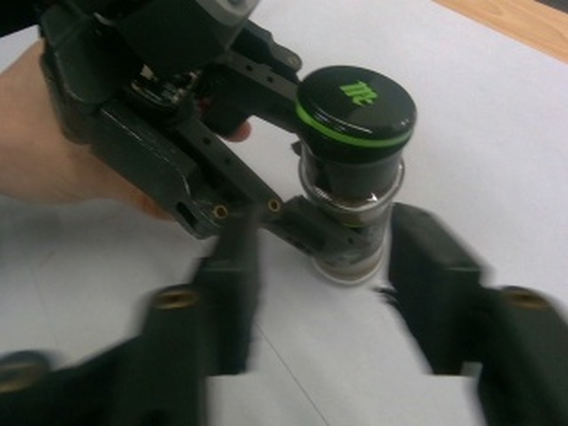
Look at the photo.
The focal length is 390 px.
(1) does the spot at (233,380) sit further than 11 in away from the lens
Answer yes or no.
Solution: No
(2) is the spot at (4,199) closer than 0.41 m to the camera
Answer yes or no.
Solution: Yes
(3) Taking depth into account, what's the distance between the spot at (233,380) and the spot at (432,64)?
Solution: About 266 mm
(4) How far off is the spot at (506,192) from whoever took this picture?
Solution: About 228 mm
